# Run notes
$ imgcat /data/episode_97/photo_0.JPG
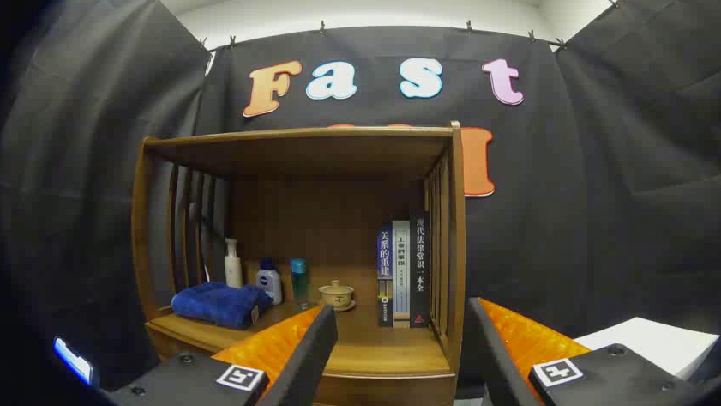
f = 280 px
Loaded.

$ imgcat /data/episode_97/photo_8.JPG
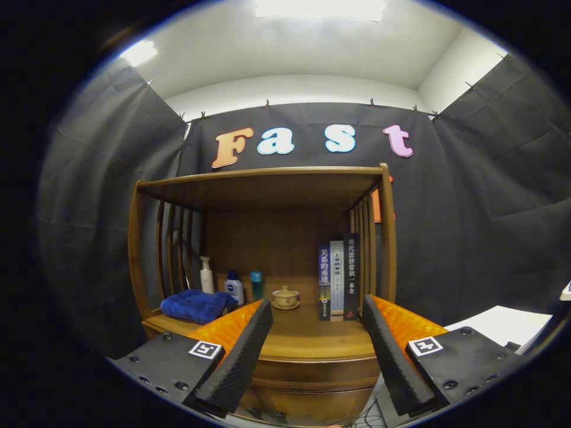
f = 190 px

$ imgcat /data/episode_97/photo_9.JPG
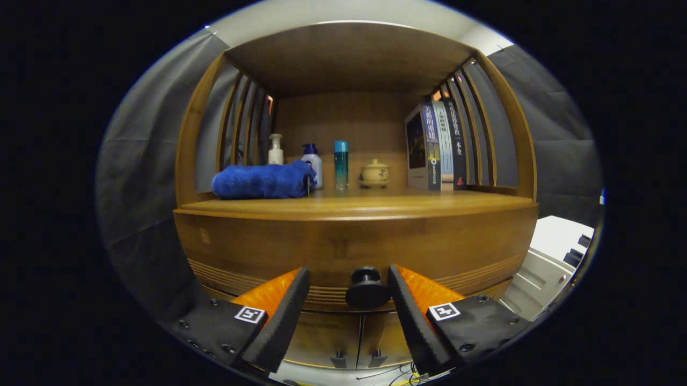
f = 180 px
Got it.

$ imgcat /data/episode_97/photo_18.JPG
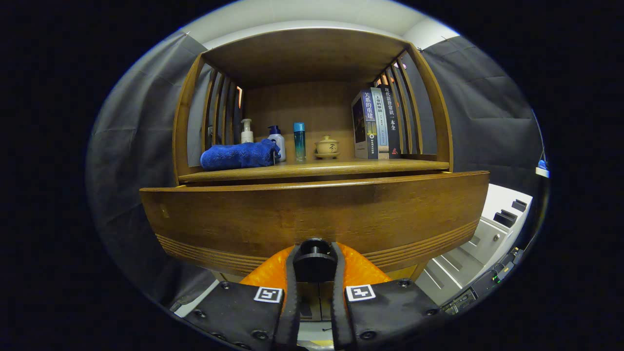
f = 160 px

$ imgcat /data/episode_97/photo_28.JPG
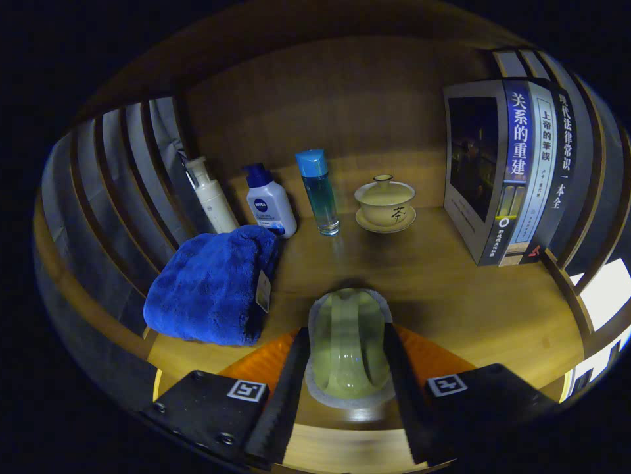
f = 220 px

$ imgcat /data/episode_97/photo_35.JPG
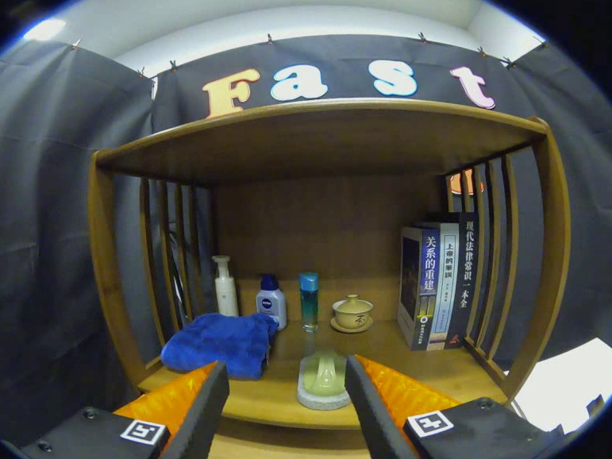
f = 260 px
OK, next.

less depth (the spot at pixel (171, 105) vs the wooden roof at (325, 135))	wooden roof at (325, 135)
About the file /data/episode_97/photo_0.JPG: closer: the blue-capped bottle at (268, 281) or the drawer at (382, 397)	drawer
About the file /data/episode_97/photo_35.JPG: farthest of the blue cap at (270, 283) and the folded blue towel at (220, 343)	blue cap
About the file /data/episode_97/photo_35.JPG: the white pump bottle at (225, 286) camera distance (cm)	57.2
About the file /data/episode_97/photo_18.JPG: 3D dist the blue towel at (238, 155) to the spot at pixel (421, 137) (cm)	44.9
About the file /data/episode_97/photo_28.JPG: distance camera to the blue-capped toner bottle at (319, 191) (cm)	30.6
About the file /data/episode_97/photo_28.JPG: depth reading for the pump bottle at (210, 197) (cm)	35.0
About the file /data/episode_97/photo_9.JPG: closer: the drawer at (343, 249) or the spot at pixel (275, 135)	drawer at (343, 249)
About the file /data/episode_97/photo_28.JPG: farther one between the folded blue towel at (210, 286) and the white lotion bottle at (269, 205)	white lotion bottle
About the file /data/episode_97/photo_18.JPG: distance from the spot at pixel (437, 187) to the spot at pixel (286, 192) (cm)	18.4
